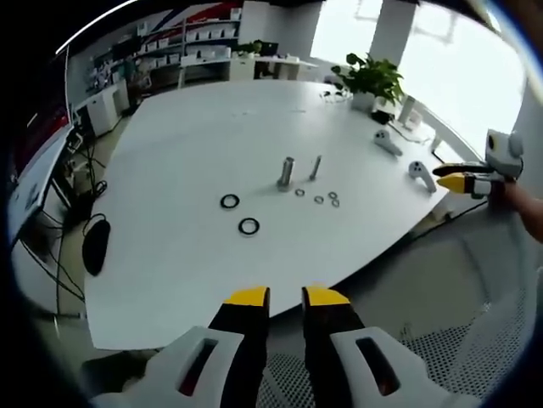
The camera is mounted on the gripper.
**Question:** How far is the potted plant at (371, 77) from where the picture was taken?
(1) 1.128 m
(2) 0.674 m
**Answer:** 2

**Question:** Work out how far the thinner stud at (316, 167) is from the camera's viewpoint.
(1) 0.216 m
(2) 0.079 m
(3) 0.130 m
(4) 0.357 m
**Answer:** 4

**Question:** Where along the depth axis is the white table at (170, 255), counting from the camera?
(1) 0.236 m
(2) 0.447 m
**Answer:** 1

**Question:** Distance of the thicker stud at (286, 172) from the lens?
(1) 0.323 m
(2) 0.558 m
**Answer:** 1

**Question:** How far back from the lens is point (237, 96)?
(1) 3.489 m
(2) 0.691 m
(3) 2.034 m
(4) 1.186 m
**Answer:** 2

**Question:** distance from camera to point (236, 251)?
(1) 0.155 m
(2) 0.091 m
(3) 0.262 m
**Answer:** 3

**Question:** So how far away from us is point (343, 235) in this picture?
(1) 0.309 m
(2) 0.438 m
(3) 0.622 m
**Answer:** 1

